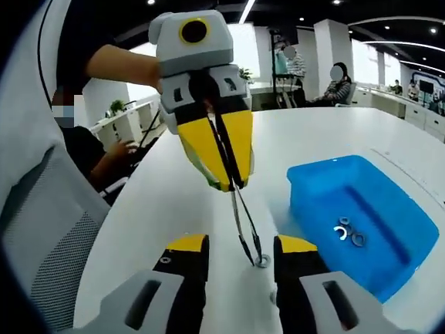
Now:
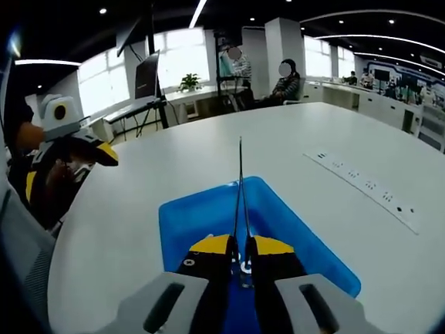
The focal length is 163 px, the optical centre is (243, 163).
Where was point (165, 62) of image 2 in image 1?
hidden
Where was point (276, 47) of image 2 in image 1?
[326, 49]
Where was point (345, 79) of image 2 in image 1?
[392, 88]
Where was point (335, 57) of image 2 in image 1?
[381, 64]
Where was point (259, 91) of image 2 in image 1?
[310, 92]
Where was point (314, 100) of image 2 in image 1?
[364, 106]
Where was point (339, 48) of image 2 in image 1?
[386, 55]
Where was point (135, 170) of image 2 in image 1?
hidden
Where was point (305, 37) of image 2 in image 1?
[353, 41]
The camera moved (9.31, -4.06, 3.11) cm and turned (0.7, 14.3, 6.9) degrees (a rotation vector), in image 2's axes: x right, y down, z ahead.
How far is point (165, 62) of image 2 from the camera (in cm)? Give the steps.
Same point in image 1: hidden, so can't triangulate
Depth: about 321.9 cm
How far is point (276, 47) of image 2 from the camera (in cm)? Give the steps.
Same point in image 1: (326, 49)
Lens distortion: too large to triangulate
Depth: about 330.1 cm
